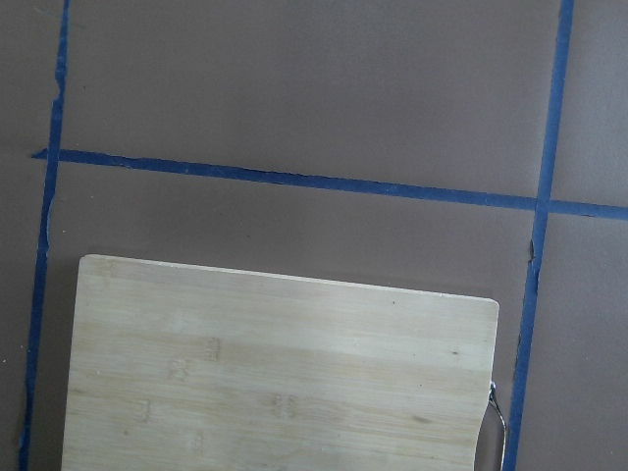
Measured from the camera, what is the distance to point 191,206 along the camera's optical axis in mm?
377

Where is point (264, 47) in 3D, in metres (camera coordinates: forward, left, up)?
(0.373, 0.041, 0.154)

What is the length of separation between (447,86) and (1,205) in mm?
388

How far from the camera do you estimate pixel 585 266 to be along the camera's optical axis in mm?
365

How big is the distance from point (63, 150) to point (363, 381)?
0.31m

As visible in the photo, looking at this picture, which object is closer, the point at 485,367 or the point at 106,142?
the point at 485,367

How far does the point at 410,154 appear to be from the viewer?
14.53 inches

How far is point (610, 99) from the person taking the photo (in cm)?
36.1

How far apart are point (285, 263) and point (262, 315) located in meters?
0.05

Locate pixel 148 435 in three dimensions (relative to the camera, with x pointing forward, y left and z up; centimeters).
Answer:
(36.4, 13.3, -16.2)

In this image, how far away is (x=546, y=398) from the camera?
0.37 metres

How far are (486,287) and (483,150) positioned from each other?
11.2cm

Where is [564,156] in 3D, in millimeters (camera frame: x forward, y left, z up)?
(364, -202, 62)

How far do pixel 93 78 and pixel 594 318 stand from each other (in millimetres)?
458

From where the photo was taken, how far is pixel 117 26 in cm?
37.8

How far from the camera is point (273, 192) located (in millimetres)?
374

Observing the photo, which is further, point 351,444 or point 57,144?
point 57,144

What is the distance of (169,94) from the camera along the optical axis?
0.38 meters

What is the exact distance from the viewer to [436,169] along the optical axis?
36.8cm

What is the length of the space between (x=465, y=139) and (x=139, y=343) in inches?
12.21
